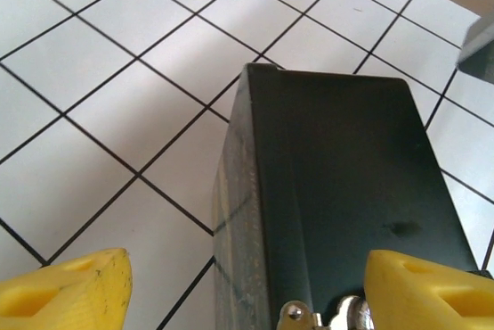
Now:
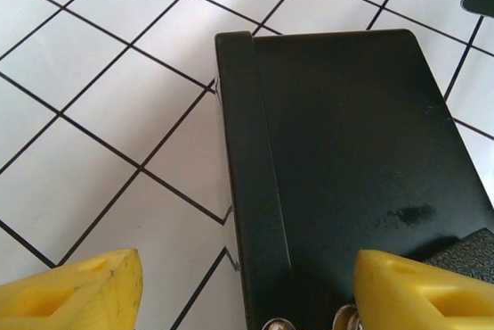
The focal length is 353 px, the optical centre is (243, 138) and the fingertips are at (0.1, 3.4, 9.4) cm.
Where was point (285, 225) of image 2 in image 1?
[302, 227]
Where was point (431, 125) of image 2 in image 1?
[417, 158]
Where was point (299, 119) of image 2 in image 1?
[314, 142]
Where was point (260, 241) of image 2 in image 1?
[281, 238]
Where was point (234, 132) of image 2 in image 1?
[261, 147]
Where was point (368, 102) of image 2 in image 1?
[368, 134]
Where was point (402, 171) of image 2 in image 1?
[393, 193]
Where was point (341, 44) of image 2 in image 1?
[348, 84]
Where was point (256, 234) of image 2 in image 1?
[278, 232]
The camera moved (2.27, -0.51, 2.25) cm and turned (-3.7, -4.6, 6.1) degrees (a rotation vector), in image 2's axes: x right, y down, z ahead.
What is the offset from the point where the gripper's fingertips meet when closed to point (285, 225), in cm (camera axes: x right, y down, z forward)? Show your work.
Match in image 1: (302, 227)
Lens distortion: small
Without the rotation = (302, 227) rotated by (3.7, 4.6, -6.1) degrees = (339, 196)
Shift in x = 339 - 285 = 54 px
Pixels from centre = 339 - 243 = 96 px
Depth = (focal length * move right - pixels from centre * move ahead) / shift = (353 * 2.27 - 96 * 2.25) / 54 = (801.31 - 216) / 54 = 585.31 / 54 = 10.8 cm
Right of the camera = (x - centre x) * depth / focal length = (285 - 243) * 10.8 / 353 = 1.3 cm
Down from the camera = (y - centre y) * depth / focal length = (225 - 138) * 10.8 / 353 = 2.7 cm
Offset = (right, down, depth) - fingertips = (1.3, 2.7, 10.8) - (0.1, 3.4, 9.4) = (1.2, -0.7, 1.4) cm
If I closed now, would that point be between the fingertips? no
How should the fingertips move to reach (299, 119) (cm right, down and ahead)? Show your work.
Match in image 1: (314, 142)
Lens distortion: small
Without the rotation = (314, 142) rotated by (3.7, 4.6, -6.1) degrees = (343, 110)
Shift in x = 343 - 299 = 44 px
Pixels from centre = 343 - 243 = 100 px
Depth = (focal length * move right - pixels from centre * move ahead) / shift = (353 * 2.27 - 100 * 2.25) / 44 = (801.31 - 225) / 44 = 576.31 / 44 = 13.1 cm
Right of the camera = (x - centre x) * depth / focal length = (299 - 243) * 13.1 / 353 = 2.1 cm
Down from the camera = (y - centre y) * depth / focal length = (119 - 138) * 13.1 / 353 = -0.7 cm
Offset = (right, down, depth) - fingertips = (2.1, -0.7, 13.1) - (0.1, 3.4, 9.4) = (2.0, -4.1, 3.7) cm
If I closed now, would that point be between the fingertips? no
